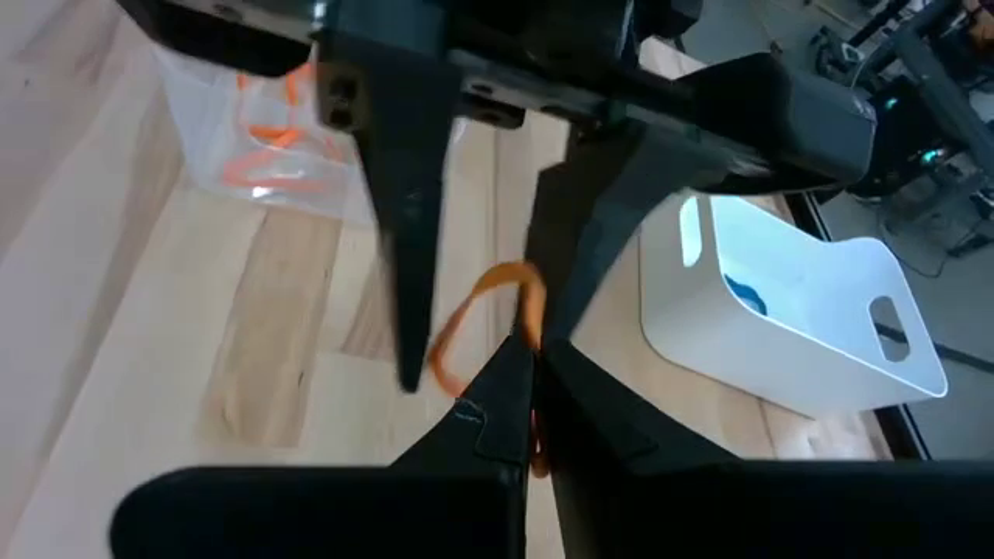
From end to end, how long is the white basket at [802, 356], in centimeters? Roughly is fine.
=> approximately 21 centimeters
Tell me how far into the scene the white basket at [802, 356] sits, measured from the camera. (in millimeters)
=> approximately 314 millimeters
